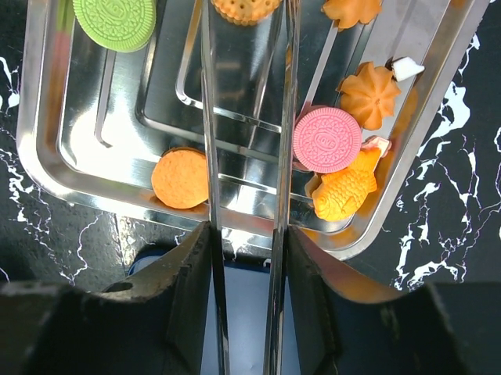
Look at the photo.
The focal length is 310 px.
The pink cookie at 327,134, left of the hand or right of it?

right

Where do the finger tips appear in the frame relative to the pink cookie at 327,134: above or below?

below

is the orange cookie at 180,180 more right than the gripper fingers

no

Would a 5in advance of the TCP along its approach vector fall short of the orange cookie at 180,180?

no

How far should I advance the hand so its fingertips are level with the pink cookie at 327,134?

~3.1in

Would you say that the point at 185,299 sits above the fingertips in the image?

no

